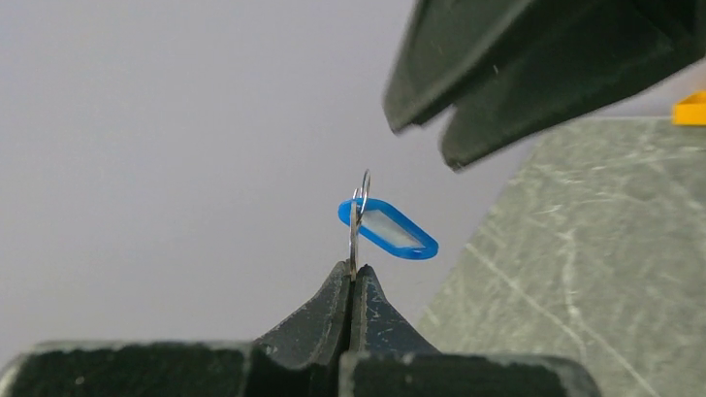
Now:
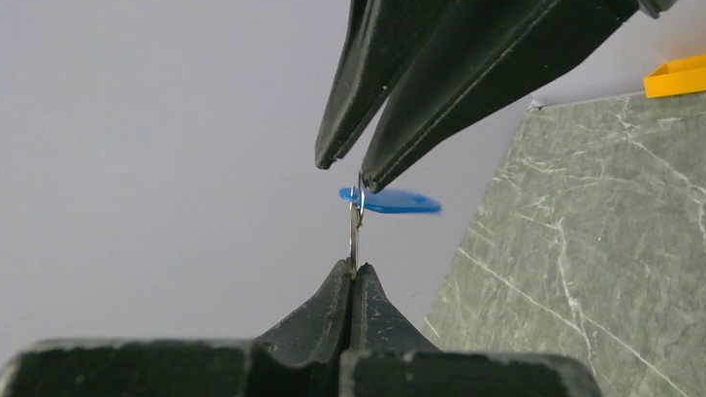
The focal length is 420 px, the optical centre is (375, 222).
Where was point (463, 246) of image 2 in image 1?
[472, 242]
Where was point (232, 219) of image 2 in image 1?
[257, 189]
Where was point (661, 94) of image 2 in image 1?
[688, 122]
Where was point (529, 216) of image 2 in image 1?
[541, 223]
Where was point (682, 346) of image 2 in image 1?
[672, 365]
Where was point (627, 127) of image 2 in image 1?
[650, 150]
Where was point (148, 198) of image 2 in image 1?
[181, 158]
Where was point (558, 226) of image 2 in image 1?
[568, 236]
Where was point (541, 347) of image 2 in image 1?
[538, 349]
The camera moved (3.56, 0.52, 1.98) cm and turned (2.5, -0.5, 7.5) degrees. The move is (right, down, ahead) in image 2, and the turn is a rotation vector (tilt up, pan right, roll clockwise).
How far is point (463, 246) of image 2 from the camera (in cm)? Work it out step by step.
Match in image 1: (472, 242)
Lens distortion: small
With the camera's turn undone = (472, 242) rotated by (-2.5, 0.5, -7.5) degrees = (479, 247)
Shift in x = 479 - 463 = 16 px
Pixels from centre = 479 - 375 = 104 px
Depth = (focal length * move right - pixels from centre * move ahead) / shift = (420 * 3.56 - 104 * 1.98) / 16 = (1495.2 - 205.92) / 16 = 1289.28 / 16 = 80.6 cm
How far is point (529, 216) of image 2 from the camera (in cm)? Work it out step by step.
Match in image 1: (541, 223)
Lens distortion: small
With the camera's turn undone = (541, 223) rotated by (-2.5, 0.5, -7.5) degrees = (545, 219)
Shift in x = 545 - 529 = 16 px
Pixels from centre = 545 - 375 = 170 px
Depth = (focal length * move right - pixels from centre * move ahead) / shift = (420 * 3.56 - 170 * 1.98) / 16 = (1495.2 - 336.6) / 16 = 1158.6 / 16 = 72.4 cm
